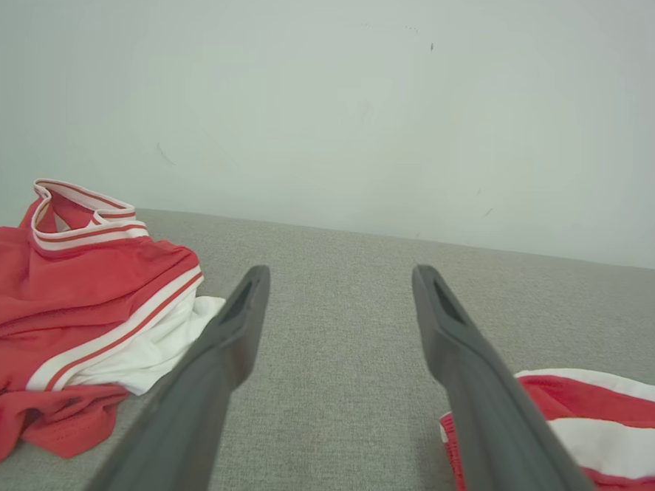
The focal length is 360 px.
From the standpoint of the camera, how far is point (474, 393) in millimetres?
68

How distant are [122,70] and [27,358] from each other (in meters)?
0.471

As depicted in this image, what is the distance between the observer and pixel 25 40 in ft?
1.647

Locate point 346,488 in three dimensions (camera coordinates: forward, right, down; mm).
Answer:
(207, 11, 140)

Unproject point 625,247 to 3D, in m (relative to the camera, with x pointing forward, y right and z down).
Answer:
(0.693, 0.597, 0.005)

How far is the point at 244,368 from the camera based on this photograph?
0.282ft

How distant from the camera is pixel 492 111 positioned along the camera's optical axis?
1.839 ft

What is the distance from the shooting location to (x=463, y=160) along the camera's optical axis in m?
0.598

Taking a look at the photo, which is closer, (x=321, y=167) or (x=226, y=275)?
(x=226, y=275)

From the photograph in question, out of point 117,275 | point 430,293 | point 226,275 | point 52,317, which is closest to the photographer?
point 430,293

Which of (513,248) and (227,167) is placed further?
(513,248)

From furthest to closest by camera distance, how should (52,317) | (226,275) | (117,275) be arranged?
(226,275), (117,275), (52,317)

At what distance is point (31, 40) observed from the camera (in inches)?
19.77

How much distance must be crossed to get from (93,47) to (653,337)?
79.9cm

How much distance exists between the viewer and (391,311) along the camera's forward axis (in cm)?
33.3

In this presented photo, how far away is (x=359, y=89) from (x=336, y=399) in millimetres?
453

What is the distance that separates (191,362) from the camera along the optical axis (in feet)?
0.242

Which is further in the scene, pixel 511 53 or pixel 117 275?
pixel 511 53

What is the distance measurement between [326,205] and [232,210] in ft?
0.539

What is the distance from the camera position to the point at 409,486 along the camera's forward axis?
211 millimetres

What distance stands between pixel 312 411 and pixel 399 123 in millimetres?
463

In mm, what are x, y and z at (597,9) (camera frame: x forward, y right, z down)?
(492, 394, -346)

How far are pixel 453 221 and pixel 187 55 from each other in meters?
0.512
